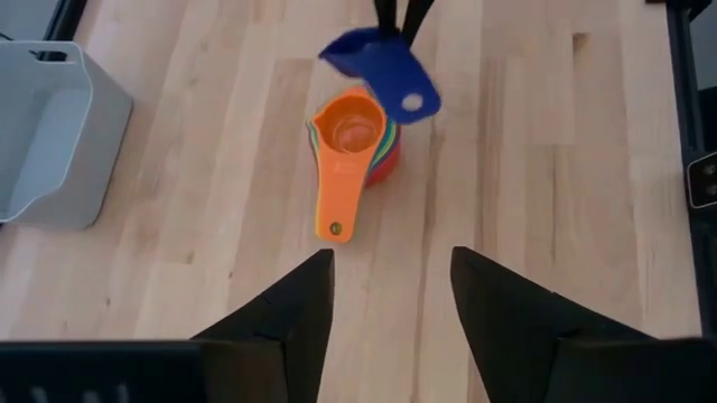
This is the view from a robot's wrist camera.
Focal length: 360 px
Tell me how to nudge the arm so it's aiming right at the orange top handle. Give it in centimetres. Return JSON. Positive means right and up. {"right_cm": -2.1, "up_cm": 1.3}
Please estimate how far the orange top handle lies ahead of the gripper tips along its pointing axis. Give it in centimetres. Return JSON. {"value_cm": 24.0}
